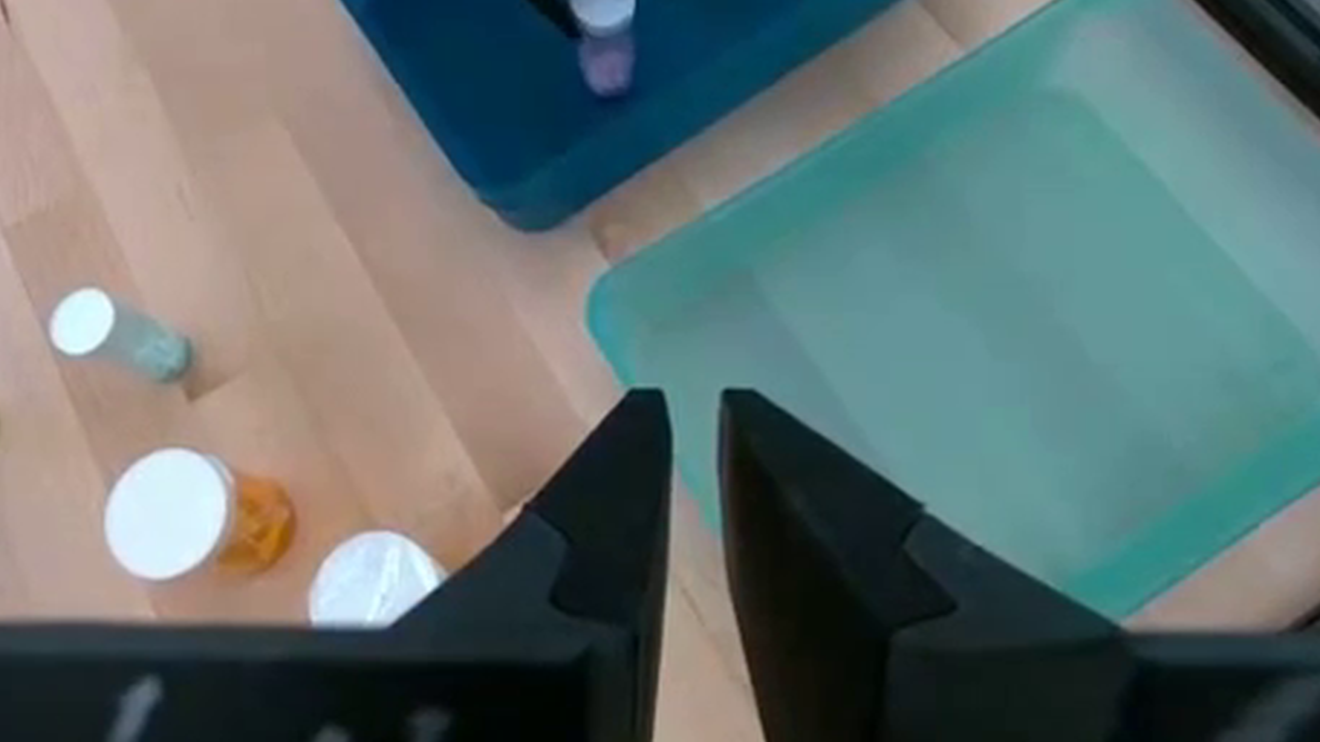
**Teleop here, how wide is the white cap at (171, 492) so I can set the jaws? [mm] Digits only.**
44

